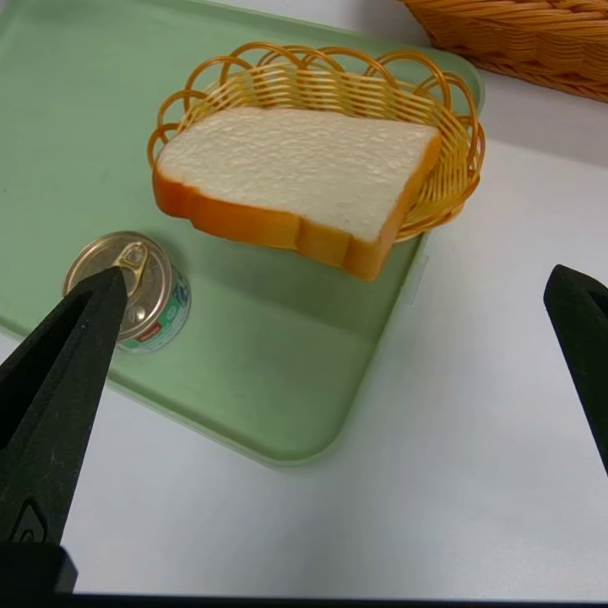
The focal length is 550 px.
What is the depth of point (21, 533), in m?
0.072
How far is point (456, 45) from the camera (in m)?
0.327
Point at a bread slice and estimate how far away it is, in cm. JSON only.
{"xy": [284, 178], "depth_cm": 25.9}
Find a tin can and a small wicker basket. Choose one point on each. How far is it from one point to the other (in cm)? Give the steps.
Tin can: at (160, 296), depth ≈ 29.9 cm
Small wicker basket: at (276, 77), depth ≈ 31.9 cm
Difference in the image plane ≈ 14.3 cm
Depth difference = 31.9 - 29.9 = 2.0 cm
Straight-line distance = √(difference in the image plane² + depth difference²) = √(14.3² + 2.0²) = 14.4 cm
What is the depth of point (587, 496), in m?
0.259
